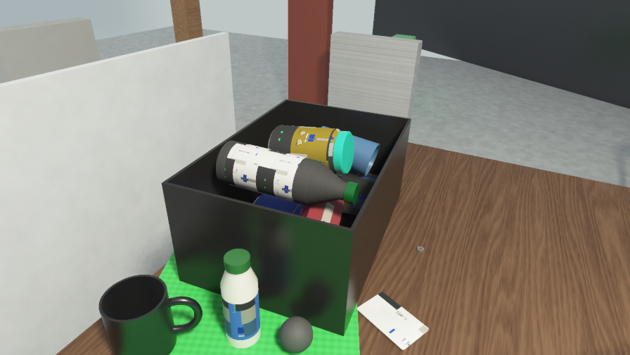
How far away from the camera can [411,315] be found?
21.94 inches

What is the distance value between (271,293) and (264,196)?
18.5 centimetres

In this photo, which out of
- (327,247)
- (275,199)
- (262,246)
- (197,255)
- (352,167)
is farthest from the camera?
(352,167)

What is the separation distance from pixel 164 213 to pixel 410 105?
128.0cm

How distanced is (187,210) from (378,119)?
410mm

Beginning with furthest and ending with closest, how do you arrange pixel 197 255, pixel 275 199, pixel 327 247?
pixel 275 199 > pixel 197 255 > pixel 327 247

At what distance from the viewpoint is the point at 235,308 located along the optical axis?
1.543 feet

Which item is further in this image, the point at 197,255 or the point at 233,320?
the point at 197,255

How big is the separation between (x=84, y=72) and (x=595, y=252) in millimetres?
1021

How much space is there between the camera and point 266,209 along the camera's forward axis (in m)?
0.474

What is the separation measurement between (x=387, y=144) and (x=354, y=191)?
0.915 ft

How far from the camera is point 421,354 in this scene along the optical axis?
0.506 meters

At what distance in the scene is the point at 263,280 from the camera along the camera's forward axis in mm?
533

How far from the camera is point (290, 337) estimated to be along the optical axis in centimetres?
47.9

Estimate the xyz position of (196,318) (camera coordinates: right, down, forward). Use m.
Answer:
(-0.146, 0.174, 0.494)

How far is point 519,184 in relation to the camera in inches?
35.20

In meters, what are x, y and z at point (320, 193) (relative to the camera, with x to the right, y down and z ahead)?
(0.007, 0.021, 0.544)

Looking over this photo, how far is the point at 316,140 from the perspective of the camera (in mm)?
607

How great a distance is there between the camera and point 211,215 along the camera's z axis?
1.686 feet

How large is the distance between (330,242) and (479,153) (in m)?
2.221

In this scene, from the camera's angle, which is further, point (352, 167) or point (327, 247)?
point (352, 167)

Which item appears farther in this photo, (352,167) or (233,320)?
(352,167)

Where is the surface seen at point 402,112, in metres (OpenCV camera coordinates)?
(0.425, -0.315, 1.943)
